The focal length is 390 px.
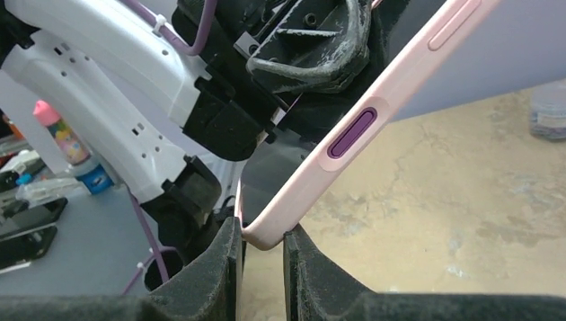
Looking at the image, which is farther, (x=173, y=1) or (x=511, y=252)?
(x=173, y=1)

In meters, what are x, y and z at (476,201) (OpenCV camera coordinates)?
(0.233, 0.050, 0.475)

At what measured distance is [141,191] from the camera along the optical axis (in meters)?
0.419

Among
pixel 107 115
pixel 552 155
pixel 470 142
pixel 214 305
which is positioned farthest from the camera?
pixel 470 142

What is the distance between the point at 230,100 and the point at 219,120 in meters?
0.018

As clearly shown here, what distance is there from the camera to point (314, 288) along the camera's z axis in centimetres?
8.1

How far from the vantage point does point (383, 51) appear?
15.0cm

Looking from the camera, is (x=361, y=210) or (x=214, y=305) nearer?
(x=214, y=305)

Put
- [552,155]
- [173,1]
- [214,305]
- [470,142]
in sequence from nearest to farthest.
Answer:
1. [214,305]
2. [552,155]
3. [470,142]
4. [173,1]

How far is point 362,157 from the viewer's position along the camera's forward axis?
0.620m

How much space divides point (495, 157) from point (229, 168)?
42.6 centimetres

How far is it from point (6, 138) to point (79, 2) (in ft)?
4.709

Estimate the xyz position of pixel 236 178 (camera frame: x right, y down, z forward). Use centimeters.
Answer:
(-8.1, 3.2, 67.8)

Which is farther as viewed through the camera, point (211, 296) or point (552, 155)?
point (552, 155)

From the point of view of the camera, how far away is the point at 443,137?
0.598 m

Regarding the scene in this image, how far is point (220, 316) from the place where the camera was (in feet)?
0.268

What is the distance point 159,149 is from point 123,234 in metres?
0.284

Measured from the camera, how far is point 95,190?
778 mm

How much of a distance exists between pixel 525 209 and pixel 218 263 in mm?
454

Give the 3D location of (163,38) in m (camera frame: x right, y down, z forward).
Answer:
(-0.097, -0.099, 0.319)

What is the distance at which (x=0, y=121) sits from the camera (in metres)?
1.444

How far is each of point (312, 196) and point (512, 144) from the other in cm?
51.4

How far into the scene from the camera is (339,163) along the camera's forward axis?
0.119 m
